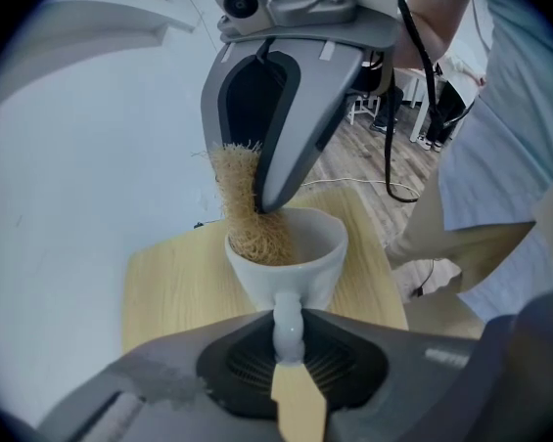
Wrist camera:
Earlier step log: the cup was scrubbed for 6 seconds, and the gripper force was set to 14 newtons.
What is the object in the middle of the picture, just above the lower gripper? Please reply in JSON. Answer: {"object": "white cup with a handle"}
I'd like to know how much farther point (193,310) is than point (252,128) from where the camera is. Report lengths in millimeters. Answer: 116 millimetres
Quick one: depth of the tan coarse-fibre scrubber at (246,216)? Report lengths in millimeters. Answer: 88 millimetres
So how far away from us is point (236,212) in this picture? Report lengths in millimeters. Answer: 86 millimetres
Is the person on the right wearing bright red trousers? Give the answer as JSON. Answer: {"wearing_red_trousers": false, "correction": "the trousers are beige"}
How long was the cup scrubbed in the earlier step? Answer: The cup was scrubbed for 6 seconds.
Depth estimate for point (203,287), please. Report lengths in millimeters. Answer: 223 millimetres
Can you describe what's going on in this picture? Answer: Two grey grippers are working above a small light wooden surface, one gripping the handle of a white cup and the other holding a tan, bristly scrubber at the cup's opening. A person in a light blue top and beige trousers stands on the right. Behind them is a wood-look floor with some cables and white furniture legs.
